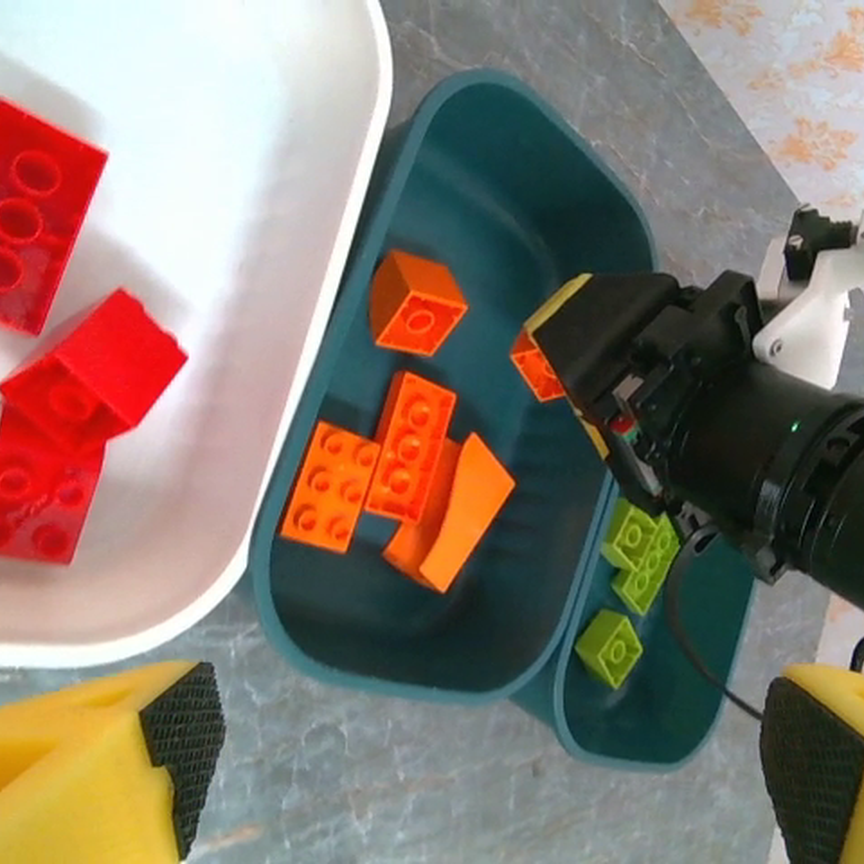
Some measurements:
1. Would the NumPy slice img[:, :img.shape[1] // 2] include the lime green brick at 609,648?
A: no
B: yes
A
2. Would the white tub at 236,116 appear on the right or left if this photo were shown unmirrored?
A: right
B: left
B
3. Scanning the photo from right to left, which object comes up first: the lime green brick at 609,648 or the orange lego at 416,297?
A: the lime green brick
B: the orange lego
A
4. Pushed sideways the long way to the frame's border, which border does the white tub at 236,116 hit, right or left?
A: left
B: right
B
